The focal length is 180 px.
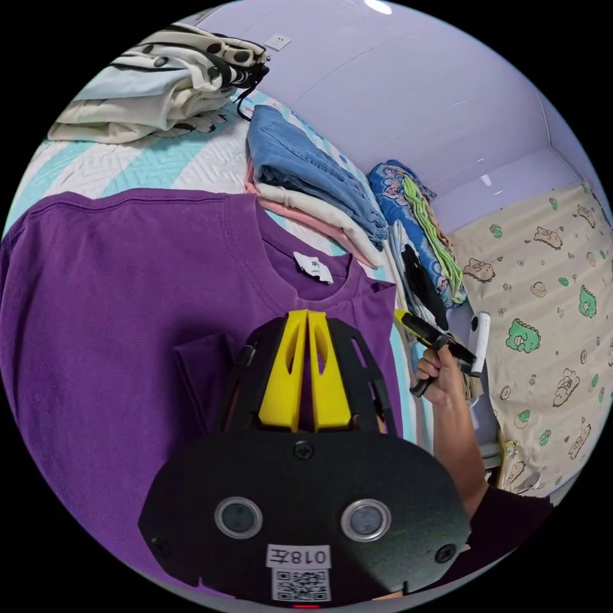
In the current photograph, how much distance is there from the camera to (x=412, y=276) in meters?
0.521

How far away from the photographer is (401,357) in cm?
41.0

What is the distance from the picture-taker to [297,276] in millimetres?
242

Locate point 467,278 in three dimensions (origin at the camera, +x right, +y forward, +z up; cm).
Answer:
(119.6, 102.6, 25.2)

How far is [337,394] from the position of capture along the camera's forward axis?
0.071m

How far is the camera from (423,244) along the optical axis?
84.0 centimetres

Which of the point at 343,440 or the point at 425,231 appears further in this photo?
the point at 425,231

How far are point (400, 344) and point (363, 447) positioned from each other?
0.437 metres

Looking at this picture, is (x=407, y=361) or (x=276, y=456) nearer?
(x=276, y=456)

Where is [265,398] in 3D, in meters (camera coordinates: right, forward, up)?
(-0.018, 0.069, -0.036)

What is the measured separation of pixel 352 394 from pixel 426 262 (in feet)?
3.240

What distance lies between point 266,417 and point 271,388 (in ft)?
0.044

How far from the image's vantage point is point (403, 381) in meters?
0.380

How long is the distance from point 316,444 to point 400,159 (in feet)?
5.700

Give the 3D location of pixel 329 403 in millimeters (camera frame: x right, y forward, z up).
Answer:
(9, 68, -37)

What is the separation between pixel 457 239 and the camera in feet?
3.580

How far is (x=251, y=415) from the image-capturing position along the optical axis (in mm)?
61

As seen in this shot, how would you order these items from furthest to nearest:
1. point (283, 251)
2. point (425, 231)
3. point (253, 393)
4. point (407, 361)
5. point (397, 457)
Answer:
point (425, 231) > point (407, 361) > point (283, 251) > point (253, 393) > point (397, 457)

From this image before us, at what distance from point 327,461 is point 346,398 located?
0.098 ft

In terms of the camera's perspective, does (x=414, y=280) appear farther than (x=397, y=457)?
Yes

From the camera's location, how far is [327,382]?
0.077m

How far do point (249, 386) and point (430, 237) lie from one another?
45.84 inches

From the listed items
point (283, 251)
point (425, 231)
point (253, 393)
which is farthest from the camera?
point (425, 231)
